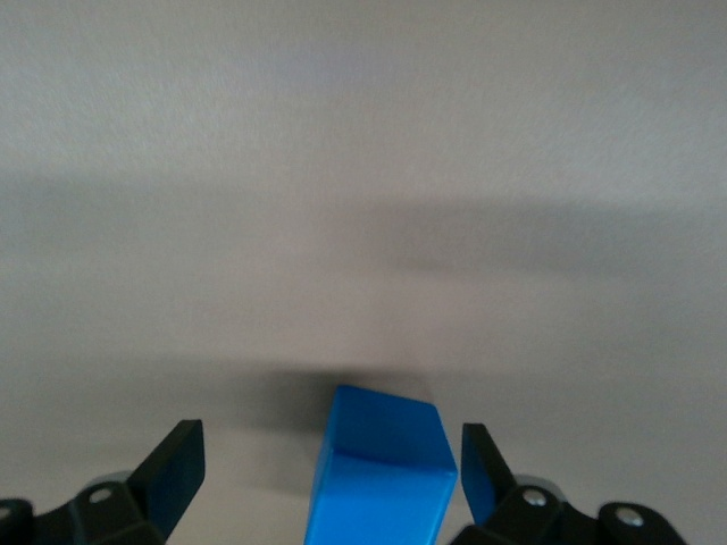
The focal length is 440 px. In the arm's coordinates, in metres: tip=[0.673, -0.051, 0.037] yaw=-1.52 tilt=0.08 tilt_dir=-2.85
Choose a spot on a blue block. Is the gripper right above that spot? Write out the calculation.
Blue block: at (379, 470)
Going straight down, the gripper lands at: (337, 429)
Offset right in the picture: about 0.015 m
Offset up in the picture: about -0.011 m
Picture right, in the arm's axes = (cos(yaw), sin(yaw)) = (cos(-1.52), sin(-1.52)) = (0.051, -0.999)
Picture up, in the arm's axes = (-sin(yaw), cos(yaw)) = (0.999, 0.051)
Move = offset right * picture right + offset up * picture up = 0.015 * (0.051, -0.999) + (-0.011) * (0.999, 0.051) = (-0.010, -0.016) m
New position = tip + move = (0.673, -0.051) + (-0.010, -0.016) = (0.663, -0.067) m
Distance to move = sqrt((-0.010)^2 + (-0.016)^2) = 0.019 m
Lined up (within 0.02 m)? 0.019 < 0.02, so yes
